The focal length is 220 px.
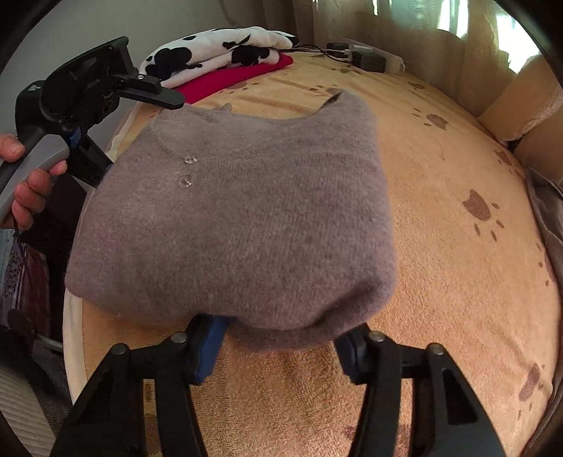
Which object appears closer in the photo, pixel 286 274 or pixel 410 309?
pixel 286 274

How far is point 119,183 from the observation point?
0.408 feet

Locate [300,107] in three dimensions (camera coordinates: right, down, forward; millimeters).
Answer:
(30, -167, 236)

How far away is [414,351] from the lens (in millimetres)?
66

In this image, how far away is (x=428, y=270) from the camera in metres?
0.119

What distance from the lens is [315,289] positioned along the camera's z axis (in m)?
0.073

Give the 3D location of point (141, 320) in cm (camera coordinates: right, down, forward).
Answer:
(-7.9, 4.7, 10.2)

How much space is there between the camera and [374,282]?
0.228ft

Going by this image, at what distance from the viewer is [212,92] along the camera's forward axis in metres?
0.308

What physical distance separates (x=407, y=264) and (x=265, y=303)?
0.103 m

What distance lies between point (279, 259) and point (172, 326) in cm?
8.9

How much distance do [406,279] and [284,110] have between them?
233mm

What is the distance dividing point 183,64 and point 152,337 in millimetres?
377

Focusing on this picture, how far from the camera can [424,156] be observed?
17.5 centimetres

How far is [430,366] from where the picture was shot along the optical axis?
0.173 feet

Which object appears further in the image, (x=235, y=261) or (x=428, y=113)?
(x=428, y=113)

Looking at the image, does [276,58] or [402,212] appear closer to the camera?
[402,212]

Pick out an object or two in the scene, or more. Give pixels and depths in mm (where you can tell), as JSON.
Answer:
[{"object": "red garment", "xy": [232, 81], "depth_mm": 313}, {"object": "grey sweater", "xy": [242, 218]}, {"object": "yellow paw-print blanket", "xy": [440, 246], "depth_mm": 127}]
